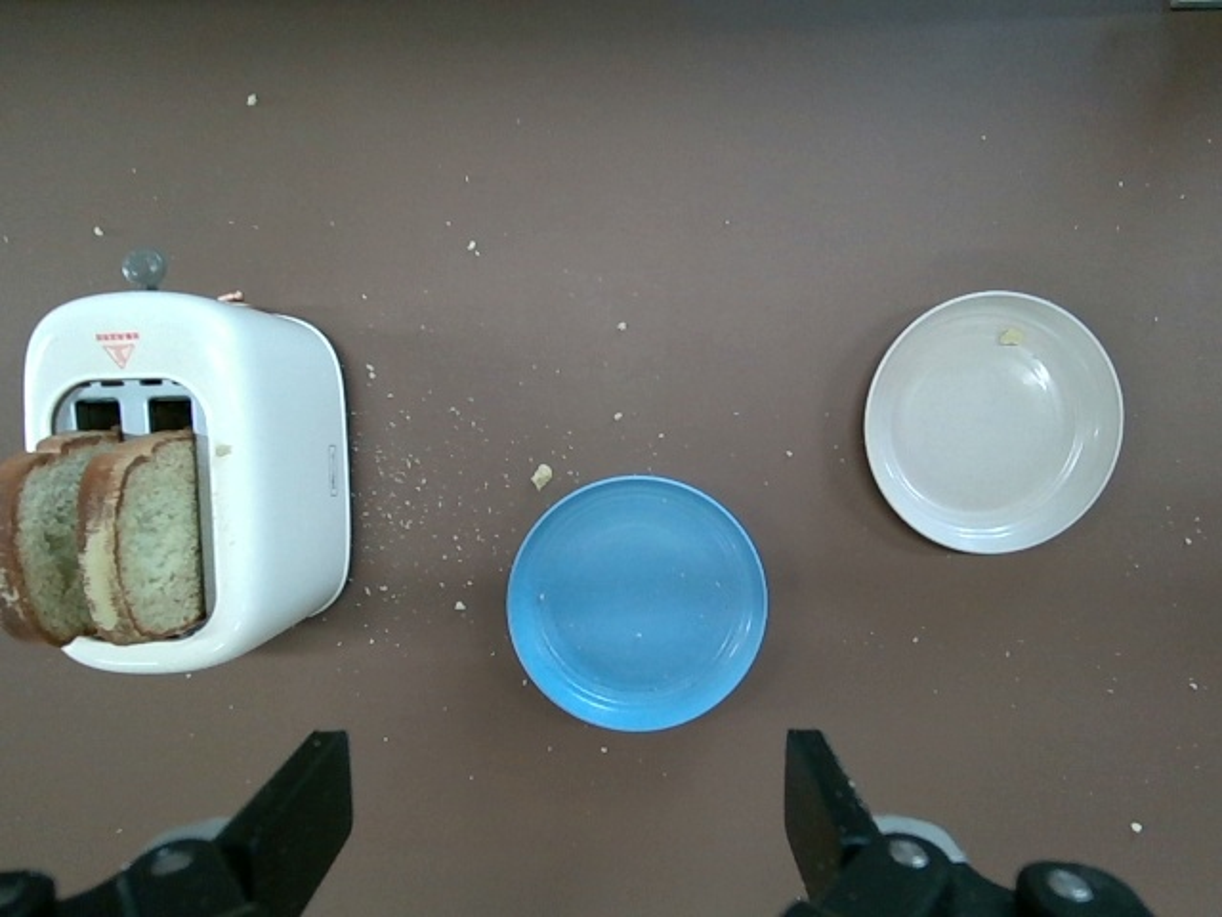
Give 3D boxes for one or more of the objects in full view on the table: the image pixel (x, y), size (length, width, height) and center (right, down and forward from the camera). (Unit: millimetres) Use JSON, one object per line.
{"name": "white plate", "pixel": [993, 421], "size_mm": [196, 191, 17], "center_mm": [295, -27, 569]}
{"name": "blue plate", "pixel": [636, 602], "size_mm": [193, 193, 19], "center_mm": [21, 112, 577]}

